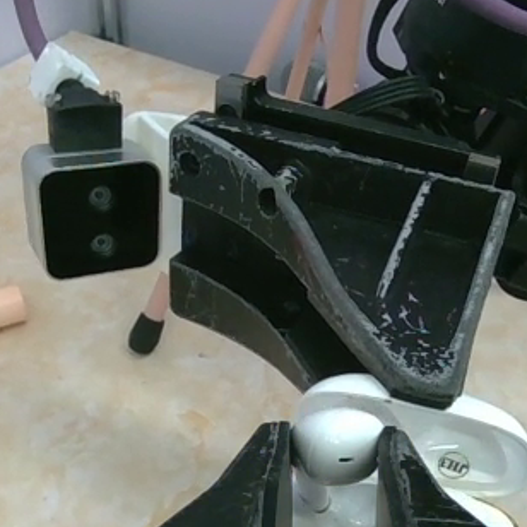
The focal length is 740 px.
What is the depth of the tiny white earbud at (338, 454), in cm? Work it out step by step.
Physical span: about 1.5 cm
Opposite edges: (338, 409), (338, 485)
Span in pixels = 485 - 409 = 76 px
Distance = focal length * physical span / span in pixels = 740 * 1.5 / 76 = 14.6 cm
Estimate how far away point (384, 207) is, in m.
0.209
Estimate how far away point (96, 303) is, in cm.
53.6
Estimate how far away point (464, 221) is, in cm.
20.2
